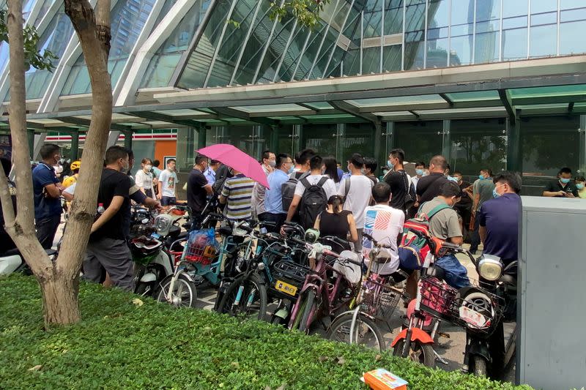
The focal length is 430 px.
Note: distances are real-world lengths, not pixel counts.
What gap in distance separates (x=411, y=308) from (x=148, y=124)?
15.9m

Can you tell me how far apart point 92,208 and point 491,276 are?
300cm

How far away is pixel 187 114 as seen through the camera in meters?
14.2

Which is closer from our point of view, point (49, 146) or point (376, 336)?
point (376, 336)

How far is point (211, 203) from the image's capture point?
21.1ft

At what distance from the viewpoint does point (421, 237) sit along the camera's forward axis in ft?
12.8

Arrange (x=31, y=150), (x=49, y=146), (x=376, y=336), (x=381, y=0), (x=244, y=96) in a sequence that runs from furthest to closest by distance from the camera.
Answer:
(x=31, y=150)
(x=381, y=0)
(x=244, y=96)
(x=49, y=146)
(x=376, y=336)

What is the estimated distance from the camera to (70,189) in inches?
254

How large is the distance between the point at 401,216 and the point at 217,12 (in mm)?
14916

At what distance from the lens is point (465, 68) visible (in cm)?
1191

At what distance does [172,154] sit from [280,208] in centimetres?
1426

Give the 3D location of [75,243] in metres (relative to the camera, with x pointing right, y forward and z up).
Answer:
(-1.69, 3.39, -0.38)

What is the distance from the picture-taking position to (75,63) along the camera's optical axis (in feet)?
77.2

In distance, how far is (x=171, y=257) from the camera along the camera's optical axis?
5309 millimetres

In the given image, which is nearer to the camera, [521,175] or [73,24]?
[73,24]

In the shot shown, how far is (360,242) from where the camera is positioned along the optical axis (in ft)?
18.2

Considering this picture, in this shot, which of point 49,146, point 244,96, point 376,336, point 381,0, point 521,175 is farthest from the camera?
point 381,0

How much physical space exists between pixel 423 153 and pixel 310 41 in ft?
26.8

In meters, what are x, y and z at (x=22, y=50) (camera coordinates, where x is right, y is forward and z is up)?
(-2.19, 3.52, 1.17)

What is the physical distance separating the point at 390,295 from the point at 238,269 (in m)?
1.87

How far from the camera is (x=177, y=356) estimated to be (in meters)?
2.79

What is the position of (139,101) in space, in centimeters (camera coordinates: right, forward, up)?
(-691, 1959, 422)

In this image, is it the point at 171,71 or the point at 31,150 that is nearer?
the point at 171,71
